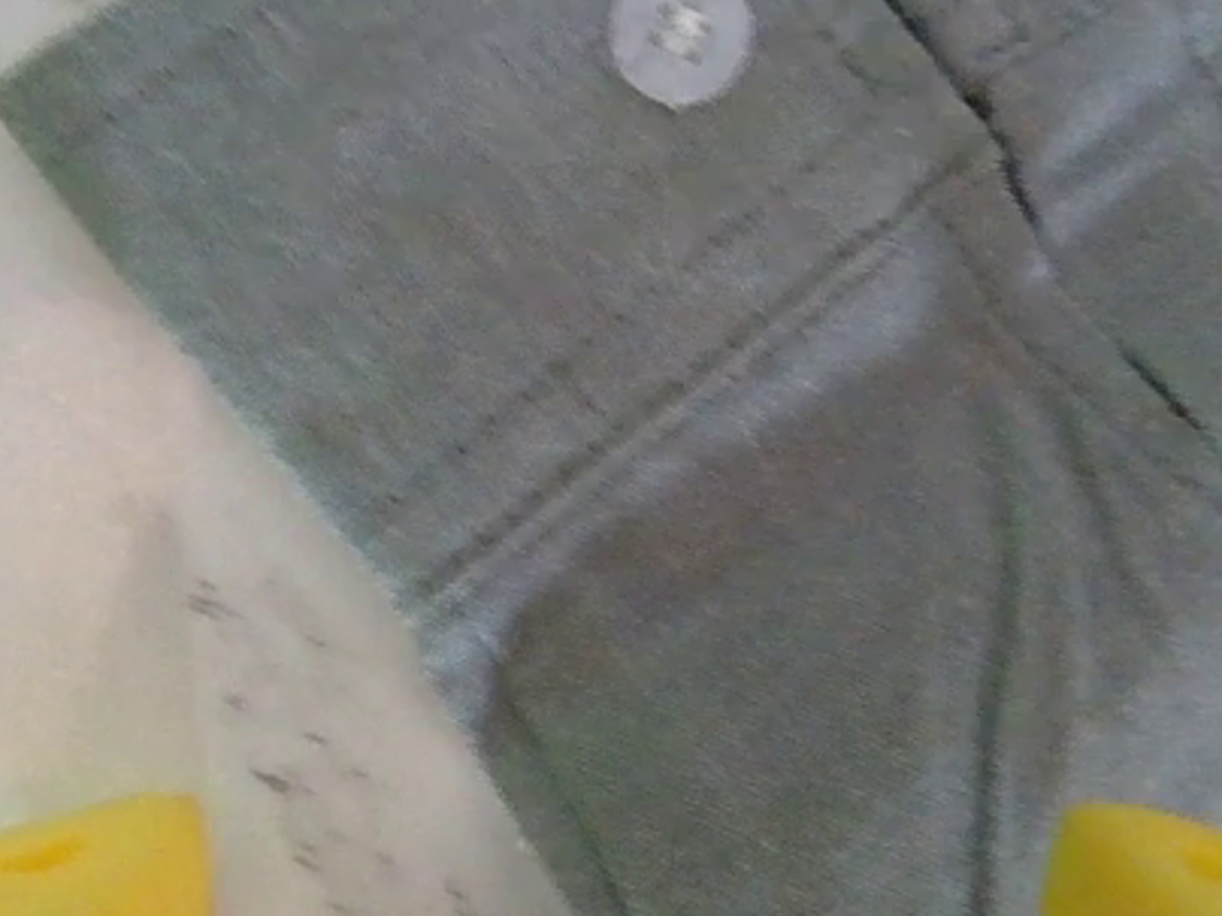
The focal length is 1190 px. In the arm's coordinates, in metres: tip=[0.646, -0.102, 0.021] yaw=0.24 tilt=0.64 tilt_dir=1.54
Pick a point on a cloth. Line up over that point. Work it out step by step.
Cloth: pixel (969, 427)
Going straight down, the gripper lands at: (626, 860)
Gap right in the image ≈ 0.031 m
Gap up in the image ≈ 0.037 m
Image right, in the arm's axes = (cos(yaw), sin(yaw)) = (cos(0.24), sin(0.24)) = (0.971, 0.238)
Image up, in the arm's axes = (-sin(yaw), cos(yaw)) = (-0.238, 0.971)
Move = gap right * image right + gap up * image up = 0.031 * (0.971, 0.238) + 0.037 * (-0.238, 0.971) = (0.021, 0.043) m
New position = tip + move = (0.646, -0.102) + (0.021, 0.043) = (0.667, -0.059) m
Distance to move = sqrt(0.021^2 + 0.043^2) = 0.048 m
Lined up already (within 0.02 m)? 0.048 >= 0.02, so no
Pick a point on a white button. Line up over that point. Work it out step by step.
White button: pixel (679, 16)
Going straight down, the gripper lands at: (626, 860)
Gap right in the image ≈ 0.003 m
Gap up in the image ≈ 0.072 m
Image right, in the arm's axes = (cos(yaw), sin(yaw)) = (cos(0.24), sin(0.24)) = (0.971, 0.238)
Image up, in the arm's axes = (-sin(yaw), cos(yaw)) = (-0.238, 0.971)
Move = gap right * image right + gap up * image up = 0.003 * (0.971, 0.238) + 0.072 * (-0.238, 0.971) = (-0.014, 0.071) m
New position = tip + move = (0.646, -0.102) + (-0.014, 0.071) = (0.632, -0.031) m
Distance to move = sqrt((-0.014)^2 + 0.071^2) = 0.072 m
Lined up already (within 0.02 m)? 0.072 >= 0.02, so no
